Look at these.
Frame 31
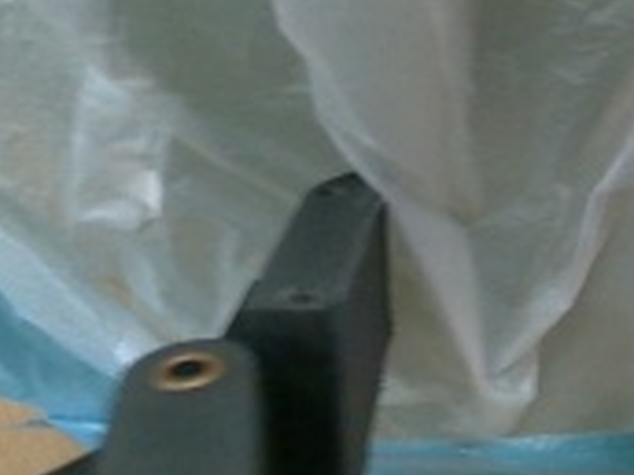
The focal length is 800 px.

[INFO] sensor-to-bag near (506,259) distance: 9.4 cm
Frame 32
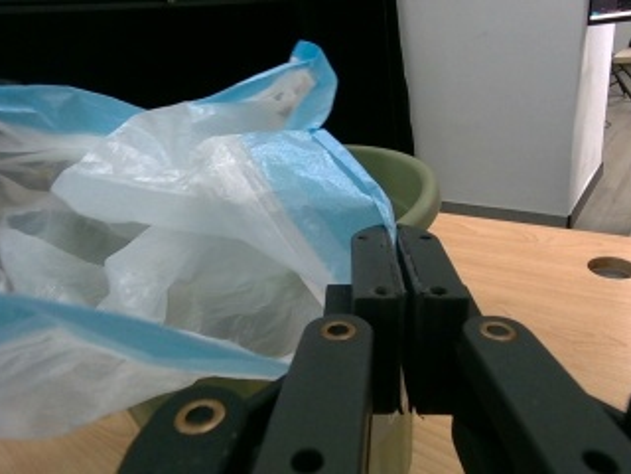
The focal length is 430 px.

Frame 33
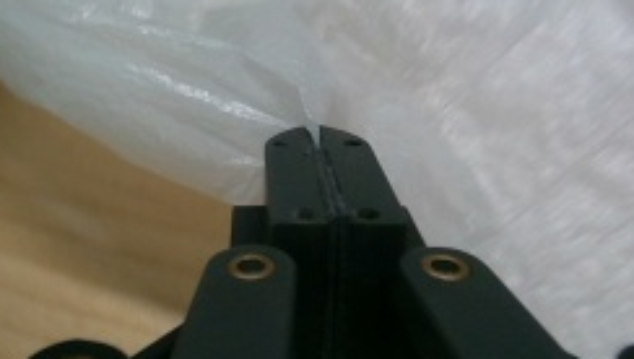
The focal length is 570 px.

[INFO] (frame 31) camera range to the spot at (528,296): 9.5 cm
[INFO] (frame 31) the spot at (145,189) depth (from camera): 10.3 cm
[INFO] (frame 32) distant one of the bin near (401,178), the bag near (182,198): the bin
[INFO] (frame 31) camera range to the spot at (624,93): 8.3 cm
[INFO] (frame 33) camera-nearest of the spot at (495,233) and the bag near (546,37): the spot at (495,233)
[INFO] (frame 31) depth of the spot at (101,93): 9.8 cm
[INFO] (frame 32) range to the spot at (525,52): 155.7 cm
